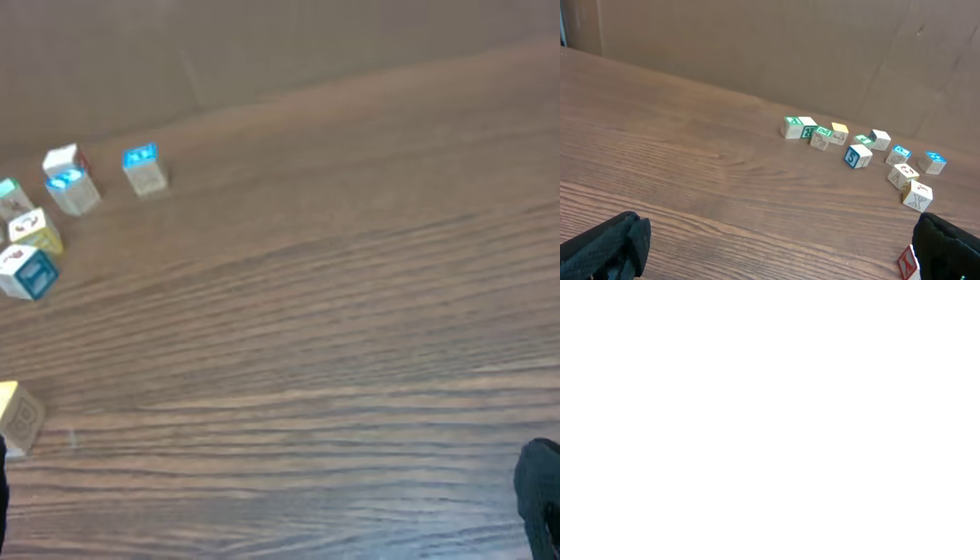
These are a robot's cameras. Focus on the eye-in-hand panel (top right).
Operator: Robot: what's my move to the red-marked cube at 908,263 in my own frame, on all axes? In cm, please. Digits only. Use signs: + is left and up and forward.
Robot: -15.5, -18.8, +13.1
